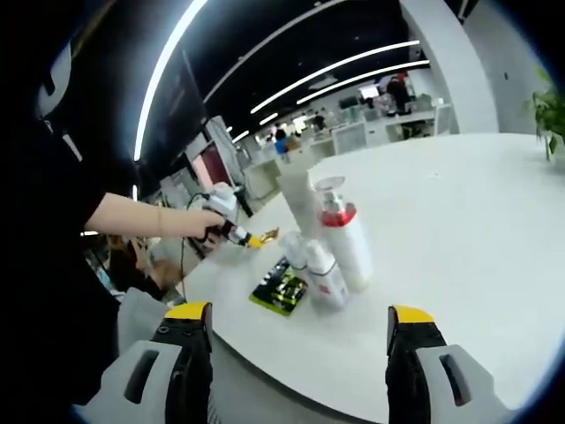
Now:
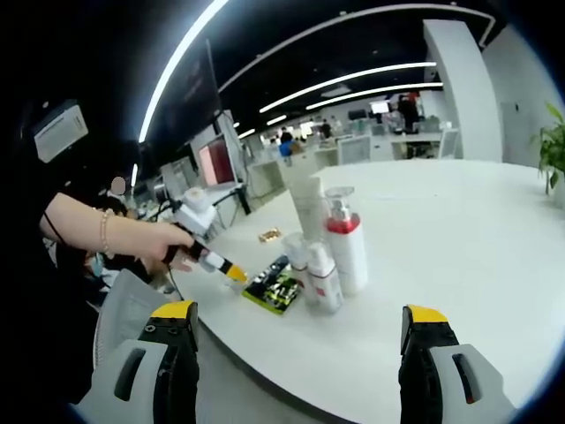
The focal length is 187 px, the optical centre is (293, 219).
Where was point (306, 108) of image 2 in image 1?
[297, 102]
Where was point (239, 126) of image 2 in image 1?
[232, 130]
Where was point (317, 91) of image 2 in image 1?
[304, 85]
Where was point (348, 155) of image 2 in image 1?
[344, 145]
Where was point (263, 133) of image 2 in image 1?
[258, 134]
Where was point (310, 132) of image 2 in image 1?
[304, 126]
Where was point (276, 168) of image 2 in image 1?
[275, 166]
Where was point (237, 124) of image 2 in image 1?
[230, 128]
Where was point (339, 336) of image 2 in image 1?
[348, 332]
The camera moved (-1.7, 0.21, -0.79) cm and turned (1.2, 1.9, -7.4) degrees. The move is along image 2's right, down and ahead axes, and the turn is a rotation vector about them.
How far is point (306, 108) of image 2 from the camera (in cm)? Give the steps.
In image 1: (297, 102)
Lens distortion: too large to triangulate
Depth by eye ≈ 464.6 cm
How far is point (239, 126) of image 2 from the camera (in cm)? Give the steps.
In image 1: (232, 130)
Lens distortion: too large to triangulate
Depth by eye ≈ 471.2 cm
